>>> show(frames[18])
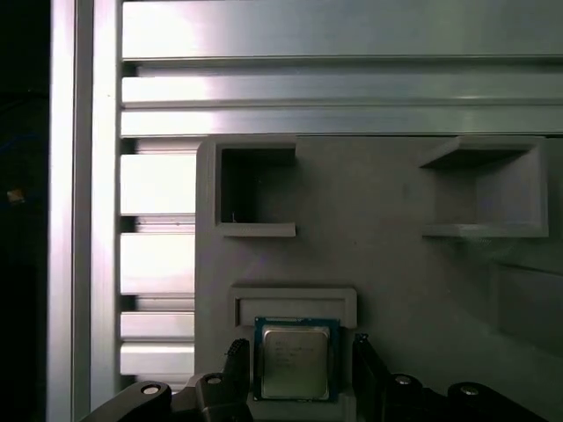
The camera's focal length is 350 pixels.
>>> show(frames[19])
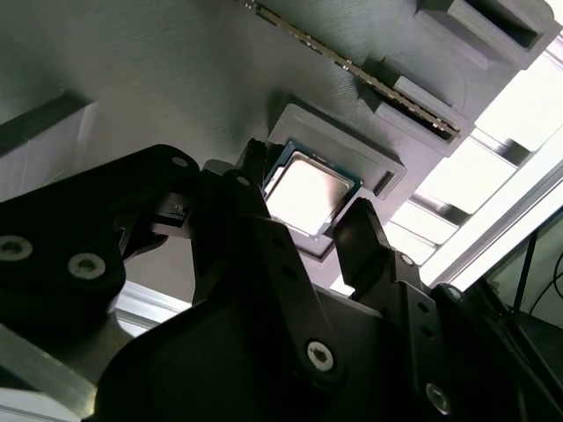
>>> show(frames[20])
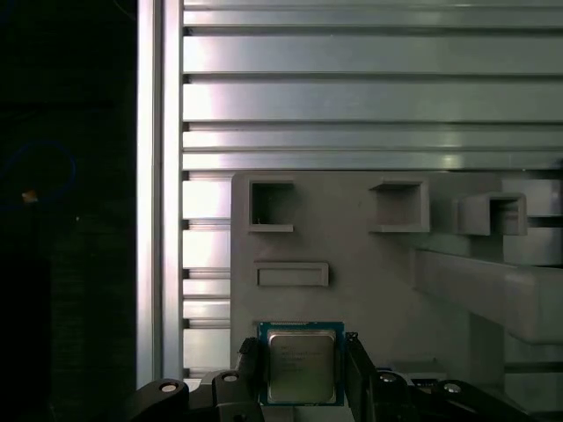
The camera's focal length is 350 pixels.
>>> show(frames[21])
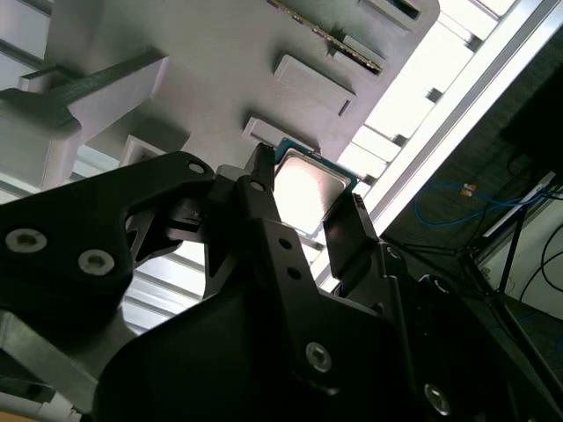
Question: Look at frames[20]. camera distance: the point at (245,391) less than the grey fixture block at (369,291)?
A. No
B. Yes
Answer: B. Yes

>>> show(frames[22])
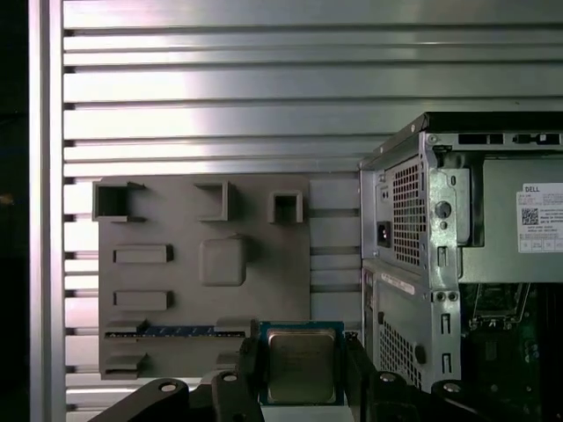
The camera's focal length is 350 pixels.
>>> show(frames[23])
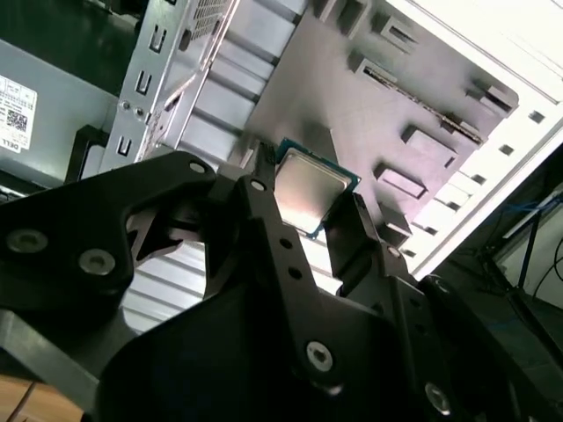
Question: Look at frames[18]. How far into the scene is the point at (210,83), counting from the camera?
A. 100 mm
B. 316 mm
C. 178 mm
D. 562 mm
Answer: C. 178 mm

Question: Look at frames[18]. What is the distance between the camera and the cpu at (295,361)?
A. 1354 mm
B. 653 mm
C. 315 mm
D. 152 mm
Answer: D. 152 mm

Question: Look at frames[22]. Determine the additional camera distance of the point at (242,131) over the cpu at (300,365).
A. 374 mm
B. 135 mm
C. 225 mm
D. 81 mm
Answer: C. 225 mm

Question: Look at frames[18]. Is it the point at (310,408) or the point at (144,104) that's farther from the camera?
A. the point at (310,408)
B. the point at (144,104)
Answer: B. the point at (144,104)

